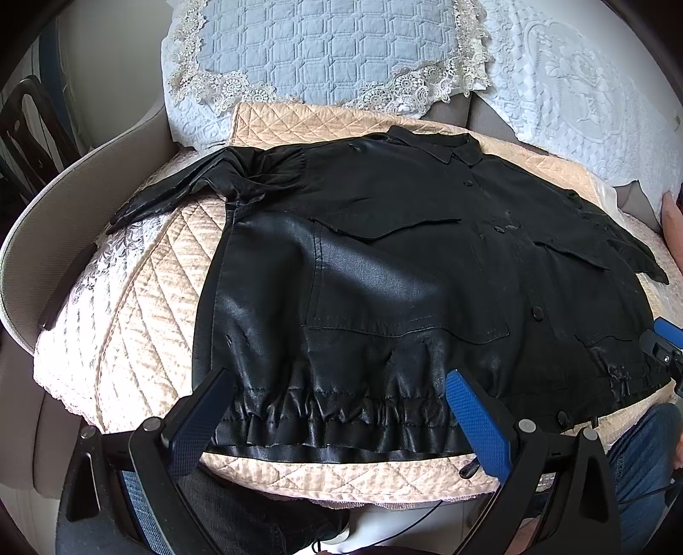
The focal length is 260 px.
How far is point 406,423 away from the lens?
14.0cm

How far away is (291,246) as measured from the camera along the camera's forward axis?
0.21 meters

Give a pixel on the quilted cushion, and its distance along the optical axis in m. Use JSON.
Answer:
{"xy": [141, 308], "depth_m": 0.199}

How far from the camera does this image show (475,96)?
41.7 centimetres

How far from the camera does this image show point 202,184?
0.869 feet

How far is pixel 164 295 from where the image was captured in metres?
0.21

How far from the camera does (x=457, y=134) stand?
44.1 cm

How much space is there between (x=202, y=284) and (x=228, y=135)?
1.390ft

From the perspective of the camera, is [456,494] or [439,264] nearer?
[456,494]

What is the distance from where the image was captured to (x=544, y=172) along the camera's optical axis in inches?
17.24

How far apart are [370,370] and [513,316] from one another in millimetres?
124

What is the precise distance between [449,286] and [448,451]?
0.12 m

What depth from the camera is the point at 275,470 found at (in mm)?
141

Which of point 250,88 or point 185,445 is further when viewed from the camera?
point 250,88

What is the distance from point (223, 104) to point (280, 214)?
419 millimetres

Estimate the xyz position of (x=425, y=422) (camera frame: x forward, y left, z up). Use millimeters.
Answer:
(140, -53, -77)

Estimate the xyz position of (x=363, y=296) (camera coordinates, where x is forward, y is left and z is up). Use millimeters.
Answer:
(186, -19, -1)

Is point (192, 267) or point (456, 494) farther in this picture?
point (192, 267)
